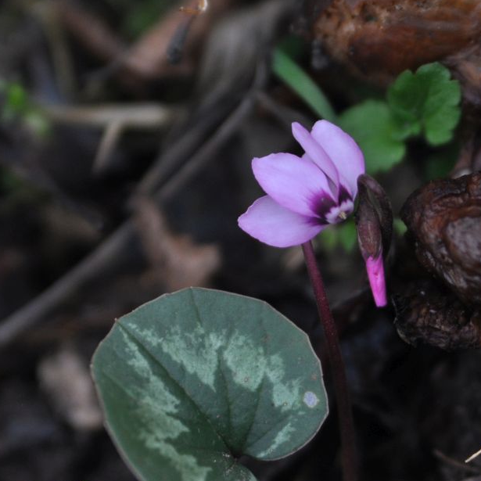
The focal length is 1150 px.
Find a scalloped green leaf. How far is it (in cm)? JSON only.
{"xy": [209, 396], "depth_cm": 15.5}
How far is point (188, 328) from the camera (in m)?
0.155
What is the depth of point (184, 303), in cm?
15.5
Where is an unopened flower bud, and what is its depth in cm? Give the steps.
Position in the image: (373, 232)
Edge pixels: (368, 175), (379, 306)
Span in the image = √((379 - 368)² + (306 - 175)²) = 131 px
True span ≈ 1.7 cm
Depth = focal length × true span / span in the image = 1150 × 1.7 / 131 = 14.9 cm
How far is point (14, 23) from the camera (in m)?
0.242
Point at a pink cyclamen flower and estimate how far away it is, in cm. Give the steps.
Position in the image: (309, 192)
Edge pixels: (299, 124), (376, 303)
Span in the image = √((376 - 299)² + (303 - 124)²) = 195 px
True span ≈ 2.6 cm
Depth = focal length × true span / span in the image = 1150 × 2.6 / 195 = 15.3 cm
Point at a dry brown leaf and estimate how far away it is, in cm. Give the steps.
Position in the image: (173, 251)
Edge pixels: (135, 210), (206, 285)
Span in the image = √((206 - 135)² + (285 - 210)²) = 103 px
True span ≈ 1.9 cm
Depth = focal length × true span / span in the image = 1150 × 1.9 / 103 = 21.2 cm
